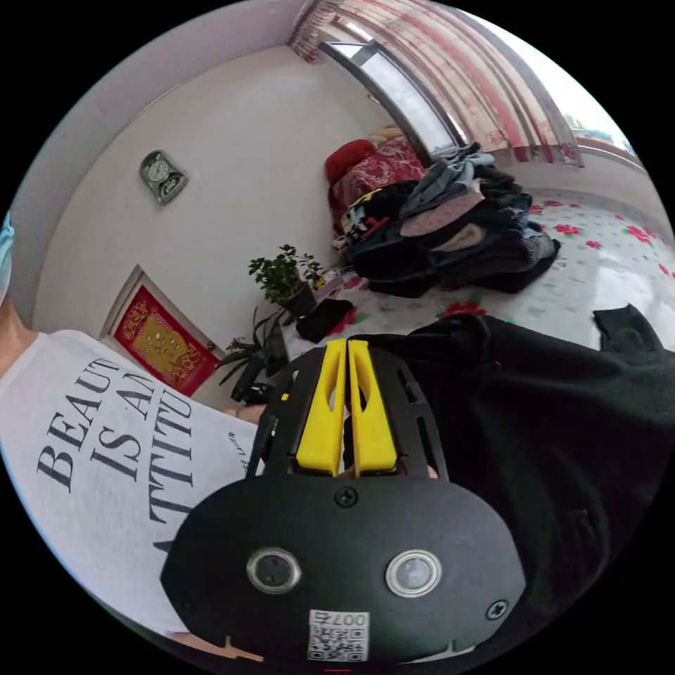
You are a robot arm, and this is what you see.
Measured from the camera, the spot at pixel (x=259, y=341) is 1.67 m away.
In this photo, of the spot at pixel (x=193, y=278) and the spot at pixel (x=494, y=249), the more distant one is the spot at pixel (x=193, y=278).
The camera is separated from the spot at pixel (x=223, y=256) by 1.37 m.
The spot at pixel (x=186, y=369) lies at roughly 2.03 m from the camera.
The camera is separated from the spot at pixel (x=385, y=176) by 1.02 m.
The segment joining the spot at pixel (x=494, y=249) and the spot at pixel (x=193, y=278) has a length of 1.94 m.
